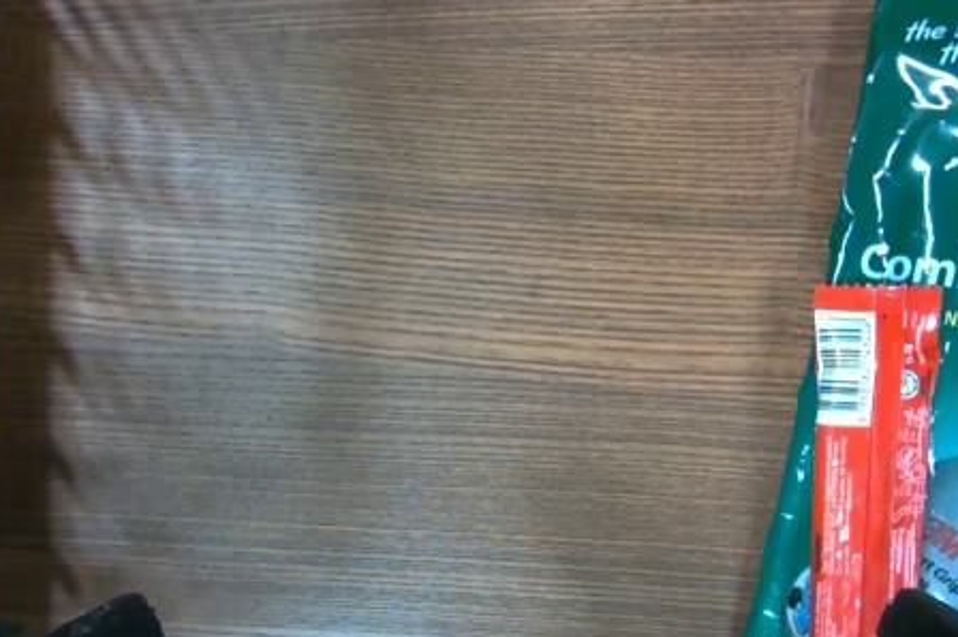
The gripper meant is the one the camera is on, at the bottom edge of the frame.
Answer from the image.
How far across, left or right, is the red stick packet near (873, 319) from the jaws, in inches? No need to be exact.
4 to the right
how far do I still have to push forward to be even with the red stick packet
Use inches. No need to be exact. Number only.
4
